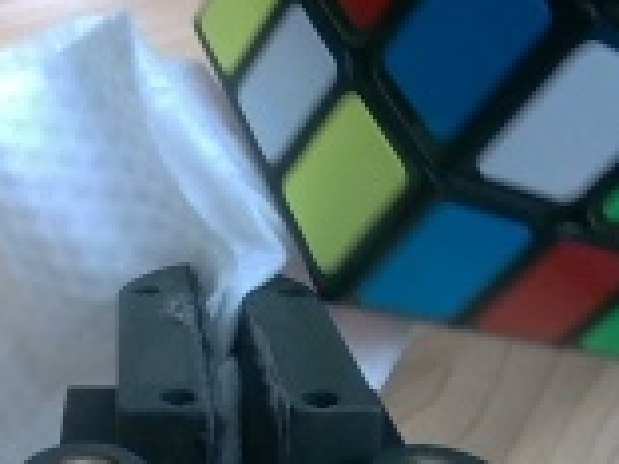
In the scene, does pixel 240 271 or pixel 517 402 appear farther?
pixel 517 402

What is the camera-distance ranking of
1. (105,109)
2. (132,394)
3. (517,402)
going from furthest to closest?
(517,402)
(105,109)
(132,394)

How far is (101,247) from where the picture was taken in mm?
93

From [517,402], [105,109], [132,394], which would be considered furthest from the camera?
[517,402]

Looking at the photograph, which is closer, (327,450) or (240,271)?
(327,450)

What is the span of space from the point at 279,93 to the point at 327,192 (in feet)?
0.044

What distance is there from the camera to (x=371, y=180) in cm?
9.0

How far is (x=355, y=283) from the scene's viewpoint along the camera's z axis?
0.090m

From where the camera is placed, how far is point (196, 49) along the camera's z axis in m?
0.252

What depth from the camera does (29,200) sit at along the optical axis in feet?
0.302

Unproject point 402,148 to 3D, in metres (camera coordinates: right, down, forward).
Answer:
(0.008, -0.008, 0.087)

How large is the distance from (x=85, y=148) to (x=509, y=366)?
143 millimetres

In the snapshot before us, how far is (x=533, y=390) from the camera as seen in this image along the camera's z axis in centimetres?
20.8

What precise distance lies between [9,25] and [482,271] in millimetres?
172

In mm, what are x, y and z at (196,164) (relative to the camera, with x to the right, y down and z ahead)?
(-12, -7, 92)

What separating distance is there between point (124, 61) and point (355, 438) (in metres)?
0.048

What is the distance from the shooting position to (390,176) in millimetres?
88

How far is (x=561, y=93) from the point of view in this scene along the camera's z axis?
0.269 ft

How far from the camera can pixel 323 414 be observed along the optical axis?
0.232 ft

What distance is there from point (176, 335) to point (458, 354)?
0.441ft

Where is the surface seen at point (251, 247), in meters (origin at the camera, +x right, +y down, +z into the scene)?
(-0.006, 0.002, 0.094)
